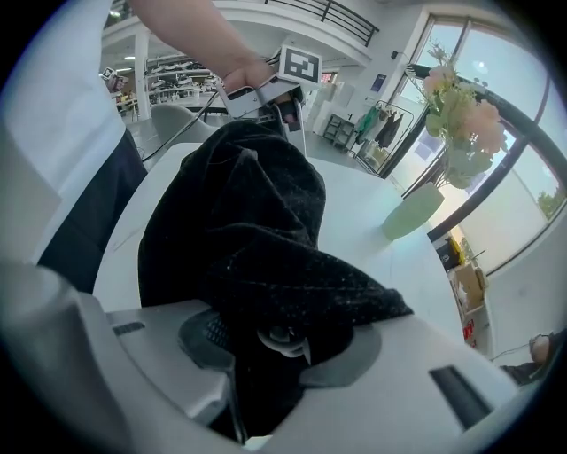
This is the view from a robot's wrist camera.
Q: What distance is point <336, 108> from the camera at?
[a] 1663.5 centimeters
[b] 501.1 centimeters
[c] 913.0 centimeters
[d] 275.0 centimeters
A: [d]
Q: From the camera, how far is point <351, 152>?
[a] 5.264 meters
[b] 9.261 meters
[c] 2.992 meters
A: [c]
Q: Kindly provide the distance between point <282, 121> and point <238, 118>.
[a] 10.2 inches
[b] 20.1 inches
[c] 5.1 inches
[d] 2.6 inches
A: [d]
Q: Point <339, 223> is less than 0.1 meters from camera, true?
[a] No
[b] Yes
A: [a]
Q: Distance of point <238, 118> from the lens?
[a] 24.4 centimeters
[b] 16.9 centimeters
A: [b]
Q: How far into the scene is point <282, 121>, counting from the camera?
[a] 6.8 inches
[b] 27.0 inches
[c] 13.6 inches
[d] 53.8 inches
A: [a]
